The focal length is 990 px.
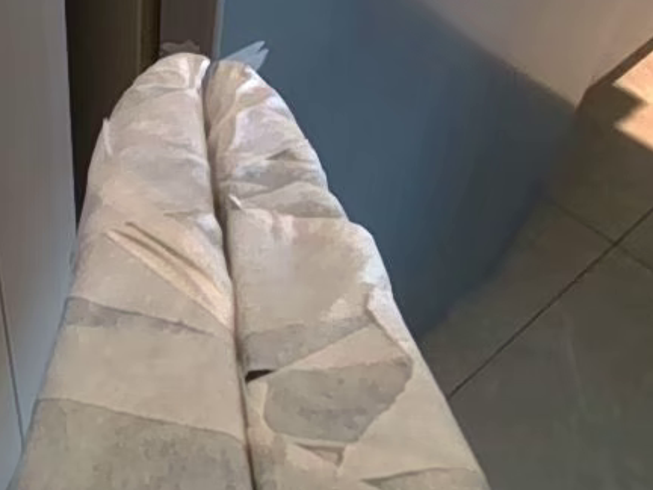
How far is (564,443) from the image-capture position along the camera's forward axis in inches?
49.39

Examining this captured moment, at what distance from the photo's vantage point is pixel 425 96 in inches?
31.00

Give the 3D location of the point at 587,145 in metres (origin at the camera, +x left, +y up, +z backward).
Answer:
(-0.379, 0.154, -1.596)

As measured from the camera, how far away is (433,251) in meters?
1.095

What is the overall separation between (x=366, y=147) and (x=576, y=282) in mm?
728

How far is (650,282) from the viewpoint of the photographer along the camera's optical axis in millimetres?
1443

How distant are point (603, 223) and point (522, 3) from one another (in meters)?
0.726

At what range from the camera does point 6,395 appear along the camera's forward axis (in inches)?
29.77

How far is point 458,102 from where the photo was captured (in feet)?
2.815

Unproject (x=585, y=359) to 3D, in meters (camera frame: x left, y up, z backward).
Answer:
(-0.309, -0.137, -1.342)

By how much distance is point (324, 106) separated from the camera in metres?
0.663

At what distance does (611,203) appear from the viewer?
1526 millimetres

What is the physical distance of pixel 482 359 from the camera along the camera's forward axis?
1315 mm

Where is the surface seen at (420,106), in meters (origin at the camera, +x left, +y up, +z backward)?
(-0.069, 0.109, -0.795)
